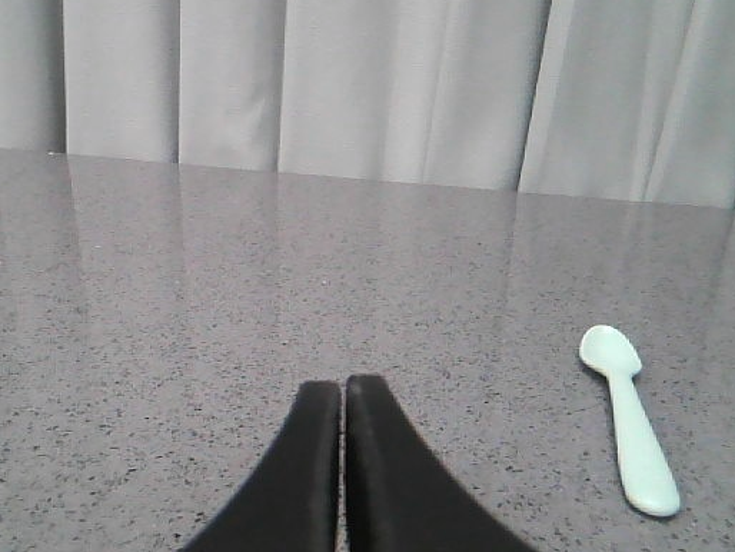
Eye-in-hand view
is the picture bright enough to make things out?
yes, the light is soft and even and everything is easy to make out.
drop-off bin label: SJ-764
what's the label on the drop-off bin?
the drop-off bin label is SJ-764.
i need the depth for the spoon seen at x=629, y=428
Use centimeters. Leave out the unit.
34.8
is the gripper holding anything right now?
no, it doesn't look like it's holding anything.
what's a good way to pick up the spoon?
grip it across the handle
